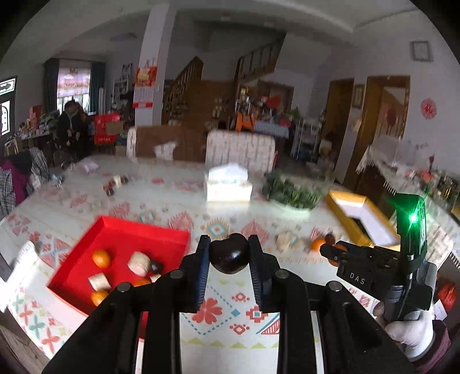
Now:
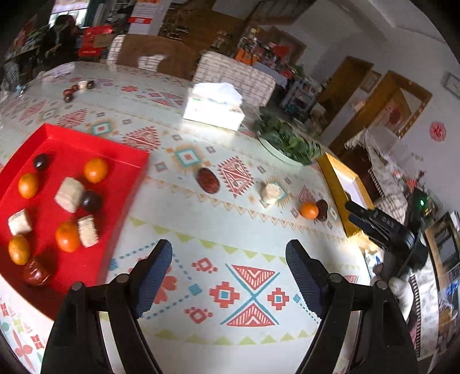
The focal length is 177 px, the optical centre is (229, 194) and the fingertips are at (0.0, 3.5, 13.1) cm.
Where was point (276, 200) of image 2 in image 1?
[288, 245]
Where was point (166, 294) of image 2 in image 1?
[215, 317]
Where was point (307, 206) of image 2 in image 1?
[317, 242]
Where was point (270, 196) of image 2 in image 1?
[281, 243]
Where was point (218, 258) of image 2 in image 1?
[250, 291]
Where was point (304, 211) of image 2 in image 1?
[315, 246]
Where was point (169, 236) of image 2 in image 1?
[213, 283]
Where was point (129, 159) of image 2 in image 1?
[175, 238]
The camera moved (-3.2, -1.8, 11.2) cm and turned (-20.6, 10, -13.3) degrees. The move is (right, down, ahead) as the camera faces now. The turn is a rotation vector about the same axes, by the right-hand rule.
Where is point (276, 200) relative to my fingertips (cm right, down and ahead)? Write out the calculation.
Same point in image 1: (288, 245)
Lens distortion: too large to triangulate
Estimated depth: about 30.7 cm
Right of the camera: about 8.3 cm
Down from the camera: about 1.1 cm
From the fingertips = (right, down, depth) - fingertips = (8.3, 1.1, 30.7) - (0.0, 3.5, 13.1) = (8.3, -2.4, 17.6) cm
Would the fingertips close on that exact spot? no
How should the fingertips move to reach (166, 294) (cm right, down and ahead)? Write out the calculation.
Same point in image 1: (215, 317)
Lens distortion: too large to triangulate
Estimated depth: about 16.0 cm
Right of the camera: about -6.8 cm
Down from the camera: about 10.8 cm
From the fingertips = (right, down, depth) - fingertips = (-6.8, 10.8, 16.0) - (0.0, 3.5, 13.1) = (-6.8, 7.3, 2.9) cm
Would the fingertips close on that exact spot? no
